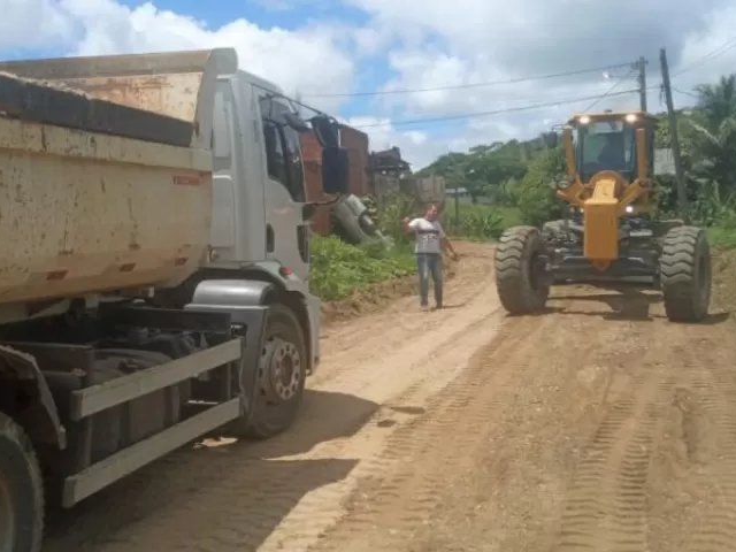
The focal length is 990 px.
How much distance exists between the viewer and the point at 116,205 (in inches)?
207

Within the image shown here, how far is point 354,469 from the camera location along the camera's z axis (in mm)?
6610

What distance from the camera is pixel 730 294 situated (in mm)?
15633

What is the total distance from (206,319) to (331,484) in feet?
4.50

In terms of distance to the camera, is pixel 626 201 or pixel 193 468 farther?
pixel 626 201

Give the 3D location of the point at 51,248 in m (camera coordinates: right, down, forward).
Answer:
(-1.50, -0.13, 4.75)

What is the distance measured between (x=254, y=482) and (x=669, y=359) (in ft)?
19.2

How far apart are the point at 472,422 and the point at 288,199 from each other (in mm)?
2302

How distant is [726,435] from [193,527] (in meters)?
4.12

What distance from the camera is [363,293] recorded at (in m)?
16.4

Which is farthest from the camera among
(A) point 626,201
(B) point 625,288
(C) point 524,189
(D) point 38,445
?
(C) point 524,189

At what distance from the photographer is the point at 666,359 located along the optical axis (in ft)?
34.8

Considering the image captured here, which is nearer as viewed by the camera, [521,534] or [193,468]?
[521,534]

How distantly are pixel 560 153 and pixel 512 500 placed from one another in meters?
31.3

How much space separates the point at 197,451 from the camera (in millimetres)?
7054

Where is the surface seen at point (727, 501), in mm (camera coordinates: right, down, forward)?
(2141, 1347, 5855)

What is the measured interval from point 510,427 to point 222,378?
2.37 m

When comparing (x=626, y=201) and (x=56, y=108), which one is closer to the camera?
(x=56, y=108)

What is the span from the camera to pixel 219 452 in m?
7.04

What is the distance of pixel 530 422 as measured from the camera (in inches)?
307

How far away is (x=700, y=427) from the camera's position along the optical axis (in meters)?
7.66

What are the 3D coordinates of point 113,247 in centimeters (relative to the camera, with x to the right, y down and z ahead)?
(-135, -15, 531)

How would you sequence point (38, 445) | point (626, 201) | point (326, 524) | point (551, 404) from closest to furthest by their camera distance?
point (38, 445) < point (326, 524) < point (551, 404) < point (626, 201)
